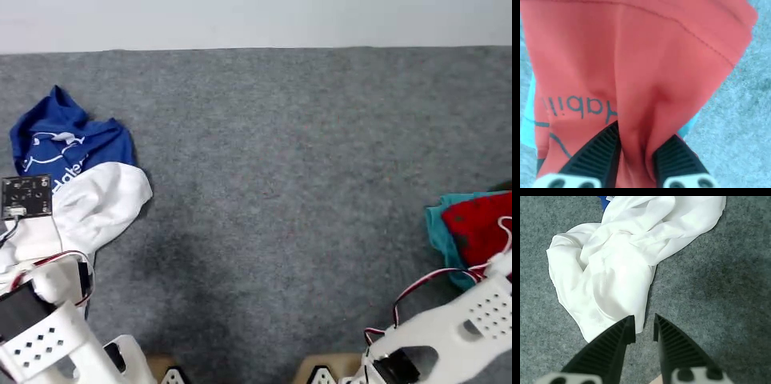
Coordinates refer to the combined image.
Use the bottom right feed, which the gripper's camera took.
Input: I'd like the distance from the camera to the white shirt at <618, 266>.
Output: 20.8 centimeters
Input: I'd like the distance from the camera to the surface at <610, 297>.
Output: 20.8 centimeters
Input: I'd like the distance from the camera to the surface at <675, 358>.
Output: 8.8 centimeters
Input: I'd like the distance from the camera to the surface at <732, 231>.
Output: 22.2 centimeters
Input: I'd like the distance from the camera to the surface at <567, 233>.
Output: 24.5 centimeters
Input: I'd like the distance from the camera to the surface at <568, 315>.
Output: 25.6 centimeters
